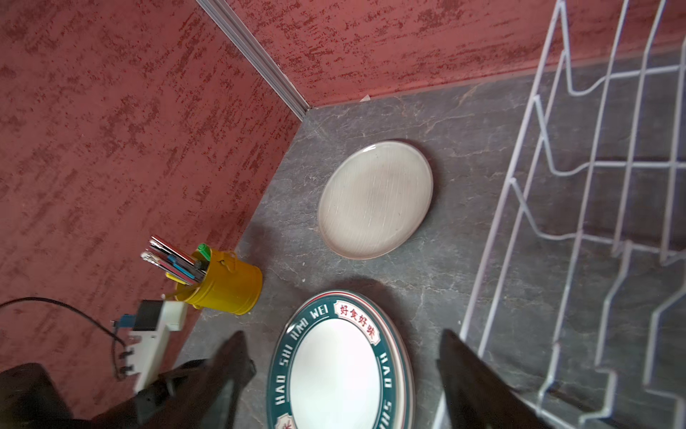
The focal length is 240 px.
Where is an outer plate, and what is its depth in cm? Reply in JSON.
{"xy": [375, 201], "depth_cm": 40.0}
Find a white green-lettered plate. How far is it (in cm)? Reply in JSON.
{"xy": [339, 381], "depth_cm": 31.0}
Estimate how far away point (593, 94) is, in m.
0.30
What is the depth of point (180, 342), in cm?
54.6
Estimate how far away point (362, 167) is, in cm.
44.8
